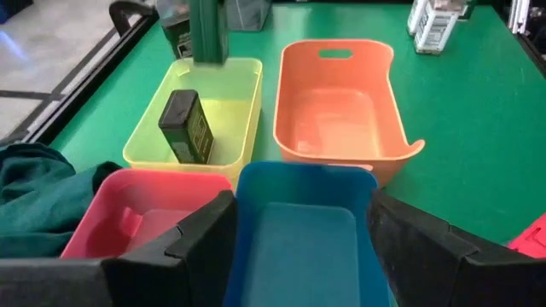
How much reach is still needed along the approach axis to get level with the blue bin at [299, 230]? Round it.
=> Approx. 0.15 m.
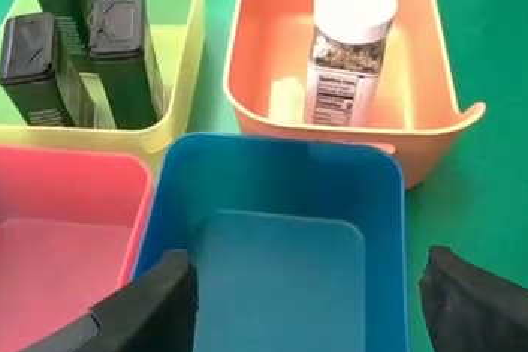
How much reach is still needed along the approach axis to get level with the orange bin at [437, 95]? Round it.
=> Approx. 0.23 m.
